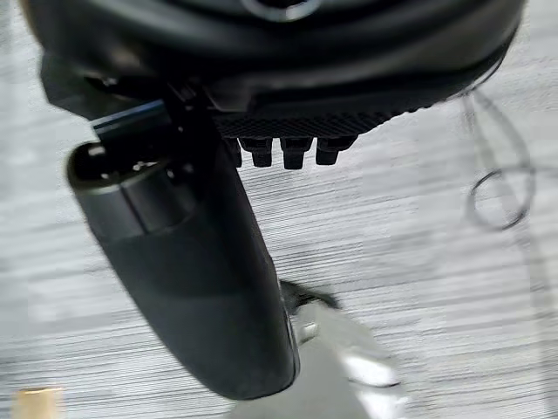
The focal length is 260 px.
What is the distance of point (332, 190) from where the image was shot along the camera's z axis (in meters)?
0.587

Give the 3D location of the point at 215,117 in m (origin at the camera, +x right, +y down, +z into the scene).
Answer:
(-0.015, -0.025, 0.065)

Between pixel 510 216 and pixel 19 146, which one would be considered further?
pixel 19 146

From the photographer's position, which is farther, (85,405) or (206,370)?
(85,405)

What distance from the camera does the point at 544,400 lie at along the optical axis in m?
0.524

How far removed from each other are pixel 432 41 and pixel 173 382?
2.450ft

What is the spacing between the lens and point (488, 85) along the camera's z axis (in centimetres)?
54.6

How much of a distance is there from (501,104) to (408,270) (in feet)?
1.282

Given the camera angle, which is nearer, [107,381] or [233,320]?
[233,320]

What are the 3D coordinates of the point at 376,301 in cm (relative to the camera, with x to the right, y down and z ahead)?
(21.1, 18.0, 56.6)

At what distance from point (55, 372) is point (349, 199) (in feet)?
2.678

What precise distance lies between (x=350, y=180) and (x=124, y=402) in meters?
0.734

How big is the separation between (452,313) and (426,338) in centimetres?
7.5

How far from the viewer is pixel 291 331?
0.091m

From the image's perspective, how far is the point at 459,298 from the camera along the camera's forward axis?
1.805 ft

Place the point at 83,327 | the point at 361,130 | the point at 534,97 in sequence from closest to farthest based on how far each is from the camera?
the point at 361,130
the point at 534,97
the point at 83,327

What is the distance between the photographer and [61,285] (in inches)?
25.71

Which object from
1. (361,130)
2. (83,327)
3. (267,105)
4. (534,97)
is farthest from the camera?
(83,327)

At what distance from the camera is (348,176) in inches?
22.99

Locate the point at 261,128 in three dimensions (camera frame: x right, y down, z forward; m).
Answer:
(-0.005, -0.026, 0.078)

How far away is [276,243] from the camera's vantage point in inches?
23.54

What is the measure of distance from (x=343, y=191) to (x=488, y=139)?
31.1cm

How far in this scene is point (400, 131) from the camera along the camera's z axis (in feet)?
1.876
